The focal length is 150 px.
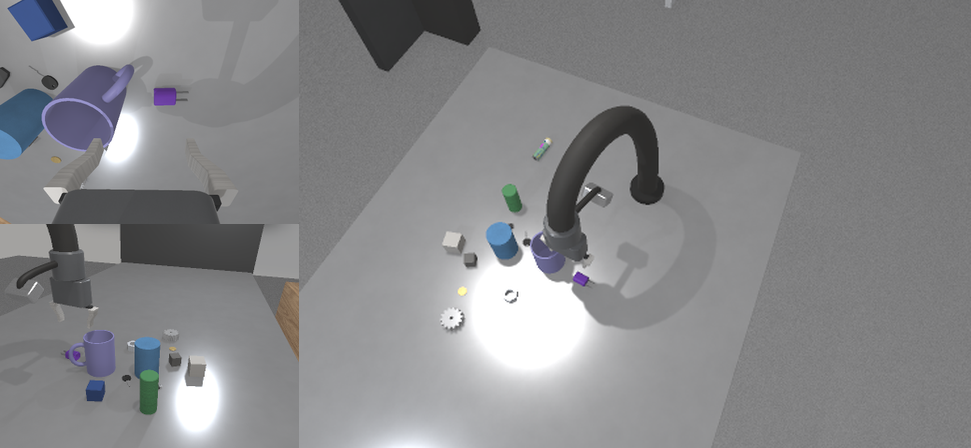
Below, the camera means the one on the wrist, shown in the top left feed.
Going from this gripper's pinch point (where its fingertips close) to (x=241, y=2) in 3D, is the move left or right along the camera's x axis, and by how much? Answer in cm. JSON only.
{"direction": "right", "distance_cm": 10.5}

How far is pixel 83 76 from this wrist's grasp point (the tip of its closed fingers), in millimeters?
108

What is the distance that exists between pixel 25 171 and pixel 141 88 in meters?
0.355

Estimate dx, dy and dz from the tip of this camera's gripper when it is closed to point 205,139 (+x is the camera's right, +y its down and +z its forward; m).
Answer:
(0.111, 0.022, 0.145)

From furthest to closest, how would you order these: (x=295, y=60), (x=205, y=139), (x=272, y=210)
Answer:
(x=272, y=210)
(x=205, y=139)
(x=295, y=60)

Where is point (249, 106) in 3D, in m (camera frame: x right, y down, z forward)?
(0.160, -0.009, 0.241)

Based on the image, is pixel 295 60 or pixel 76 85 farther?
pixel 295 60

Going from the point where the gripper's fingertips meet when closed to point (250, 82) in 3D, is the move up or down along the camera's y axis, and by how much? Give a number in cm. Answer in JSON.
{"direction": "up", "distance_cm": 7.4}

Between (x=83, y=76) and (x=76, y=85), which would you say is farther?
(x=83, y=76)

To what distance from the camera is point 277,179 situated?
0.356 meters

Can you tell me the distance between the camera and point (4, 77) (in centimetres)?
21.3

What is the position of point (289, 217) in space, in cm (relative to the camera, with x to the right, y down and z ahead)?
(43.8, 33.0, 47.2)

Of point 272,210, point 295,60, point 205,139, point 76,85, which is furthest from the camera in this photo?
point 272,210

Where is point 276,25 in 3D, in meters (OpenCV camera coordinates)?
(0.149, -0.101, 0.176)

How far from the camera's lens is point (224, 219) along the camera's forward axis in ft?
1.611

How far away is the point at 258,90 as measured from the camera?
8.85 inches

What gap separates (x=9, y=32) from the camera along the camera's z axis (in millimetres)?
186

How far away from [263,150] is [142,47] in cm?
30.3

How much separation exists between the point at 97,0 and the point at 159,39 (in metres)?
0.080

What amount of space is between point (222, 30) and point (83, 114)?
21.0cm

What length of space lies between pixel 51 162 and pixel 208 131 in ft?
1.111

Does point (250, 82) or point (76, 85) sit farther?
point (250, 82)

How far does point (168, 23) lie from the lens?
6.97 inches

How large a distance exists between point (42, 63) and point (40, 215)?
0.548 m

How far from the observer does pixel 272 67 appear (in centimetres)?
20.4

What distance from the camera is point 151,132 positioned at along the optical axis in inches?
10.92

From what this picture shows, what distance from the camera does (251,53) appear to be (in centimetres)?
19.5
